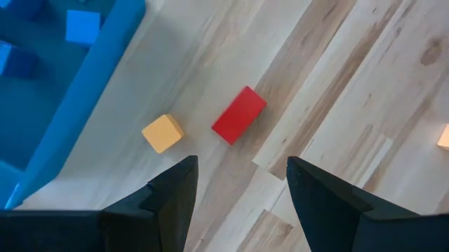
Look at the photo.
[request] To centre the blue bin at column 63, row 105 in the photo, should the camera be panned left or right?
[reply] Left.
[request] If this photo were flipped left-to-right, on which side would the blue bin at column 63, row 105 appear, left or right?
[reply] Right.
